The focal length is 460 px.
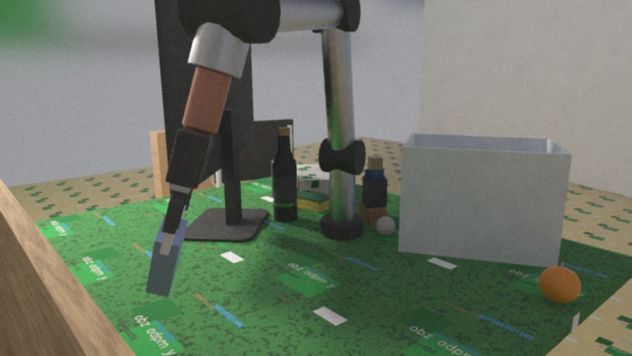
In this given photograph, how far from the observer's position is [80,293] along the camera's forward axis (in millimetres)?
313

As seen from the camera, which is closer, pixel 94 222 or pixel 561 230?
pixel 561 230

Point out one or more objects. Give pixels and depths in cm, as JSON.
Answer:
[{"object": "block", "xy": [371, 214], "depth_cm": 109.5}]

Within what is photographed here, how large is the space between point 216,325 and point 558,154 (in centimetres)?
65.8

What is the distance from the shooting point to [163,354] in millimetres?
613

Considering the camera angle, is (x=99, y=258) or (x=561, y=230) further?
(x=99, y=258)

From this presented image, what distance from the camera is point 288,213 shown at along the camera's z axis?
3.695ft

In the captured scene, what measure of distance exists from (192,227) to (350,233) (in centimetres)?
36.9

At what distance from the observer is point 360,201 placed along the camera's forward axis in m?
1.171

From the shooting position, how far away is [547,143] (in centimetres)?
99.7

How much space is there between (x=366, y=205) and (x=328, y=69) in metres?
0.362

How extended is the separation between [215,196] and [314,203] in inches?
13.30

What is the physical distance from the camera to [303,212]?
1204 mm

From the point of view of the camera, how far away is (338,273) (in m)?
0.854

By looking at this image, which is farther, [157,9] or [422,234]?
[422,234]

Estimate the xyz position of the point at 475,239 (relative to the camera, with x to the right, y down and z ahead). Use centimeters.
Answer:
(31.4, 12.0, 90.1)

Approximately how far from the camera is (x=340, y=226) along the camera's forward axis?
1.005m

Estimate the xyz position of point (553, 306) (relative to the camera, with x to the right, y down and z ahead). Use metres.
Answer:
(0.381, 0.205, 0.734)
